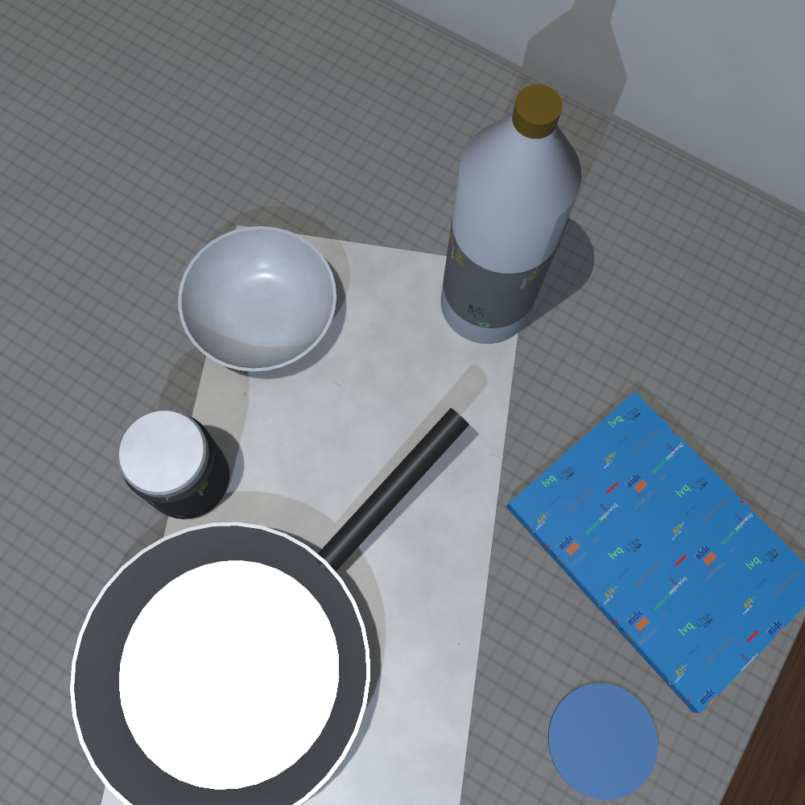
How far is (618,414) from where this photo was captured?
812mm

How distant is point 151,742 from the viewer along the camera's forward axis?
2.411ft

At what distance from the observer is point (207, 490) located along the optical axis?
2.434 feet

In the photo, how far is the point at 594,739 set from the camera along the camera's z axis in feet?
2.438

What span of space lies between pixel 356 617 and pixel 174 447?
0.665 feet

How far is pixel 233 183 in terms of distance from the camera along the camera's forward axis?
2.943 feet

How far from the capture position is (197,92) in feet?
3.044

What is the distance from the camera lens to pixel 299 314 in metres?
0.850

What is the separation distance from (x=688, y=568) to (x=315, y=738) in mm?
350

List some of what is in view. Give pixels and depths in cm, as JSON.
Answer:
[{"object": "coaster", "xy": [603, 741], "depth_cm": 74.3}, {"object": "pan", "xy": [232, 658], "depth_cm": 75.6}]

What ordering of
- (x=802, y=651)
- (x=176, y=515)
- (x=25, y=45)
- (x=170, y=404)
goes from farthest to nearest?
(x=802, y=651) → (x=25, y=45) → (x=170, y=404) → (x=176, y=515)

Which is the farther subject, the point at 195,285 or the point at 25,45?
the point at 25,45

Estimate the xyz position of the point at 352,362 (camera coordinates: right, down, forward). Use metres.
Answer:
(-0.047, -0.038, 0.842)

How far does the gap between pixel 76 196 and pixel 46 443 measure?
25.6 centimetres

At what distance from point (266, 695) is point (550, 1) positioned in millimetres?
695

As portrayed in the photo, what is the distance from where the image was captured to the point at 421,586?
0.781 meters

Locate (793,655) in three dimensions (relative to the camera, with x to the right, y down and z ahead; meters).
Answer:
(0.524, 0.340, 1.190)

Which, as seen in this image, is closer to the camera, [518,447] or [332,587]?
[332,587]
